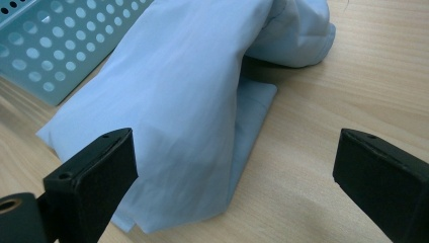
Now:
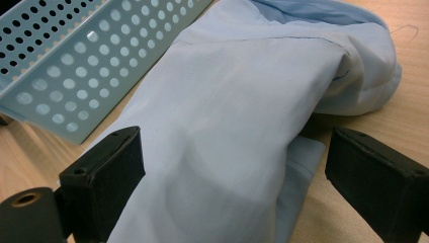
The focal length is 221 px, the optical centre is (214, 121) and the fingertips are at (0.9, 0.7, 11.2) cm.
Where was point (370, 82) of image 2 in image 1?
[307, 29]
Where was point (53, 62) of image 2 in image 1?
[30, 17]
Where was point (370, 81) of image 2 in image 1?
[307, 28]
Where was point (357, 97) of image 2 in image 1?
[297, 42]
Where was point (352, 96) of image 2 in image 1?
[292, 39]
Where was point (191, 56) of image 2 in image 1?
[165, 9]
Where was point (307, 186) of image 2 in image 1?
[263, 119]
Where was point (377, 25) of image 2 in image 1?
out of view
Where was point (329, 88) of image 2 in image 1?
[266, 25]
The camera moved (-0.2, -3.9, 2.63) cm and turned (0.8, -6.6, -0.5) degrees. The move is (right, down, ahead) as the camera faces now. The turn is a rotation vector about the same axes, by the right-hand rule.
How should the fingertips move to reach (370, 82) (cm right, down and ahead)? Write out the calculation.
Match in image 1: (307, 29)
Lens distortion: small
Without the rotation = (307, 29) rotated by (-0.8, 6.6, 0.5) degrees = (339, 28)
Shift in y = 28 − 82 = -54 px
Pixels from centre = 28 − 121 = -93 px
Depth = (focal length × move down − pixels from centre × move ahead) ÷ shift = (221 × (-3.9) − (-93) × 2.63) ÷ (-54) = (-861.9 − (-244.59)) ÷ (-54) = -617.31 ÷ (-54) = 11.4 cm
Right of the camera ≈ 8.2 cm
Down from the camera ≈ -2.0 cm
Offset = (right, down, depth) − fingertips = (8.2, -2.0, 11.4) − (0.9, 0.7, 11.2) = (7.3, -2.7, 0.2) cm
Would closing now pinch that exact spot? no
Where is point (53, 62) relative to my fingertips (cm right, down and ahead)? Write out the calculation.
Match in image 1: (30, 17)
Lens distortion: small
Without the rotation = (30, 17) rotated by (-0.8, 6.6, 0.5) degrees = (71, 28)
Shift in y = 28 − 62 = -34 px
Pixels from centre = 28 − 121 = -93 px
Depth = (focal length × move down − pixels from centre × move ahead) ÷ shift = (221 × (-3.9) − (-93) × 2.63) ÷ (-34) = (-861.9 − (-244.59)) ÷ (-34) = -617.31 ÷ (-34) = 18.2 cm
Right of the camera ≈ -13.5 cm
Down from the camera ≈ -4.9 cm
Offset = (right, down, depth) − fingertips = (-13.5, -4.9, 18.2) − (0.9, 0.7, 11.2) = (-14.4, -5.6, 7.0) cm
Would closing now pinch that exact spot? no
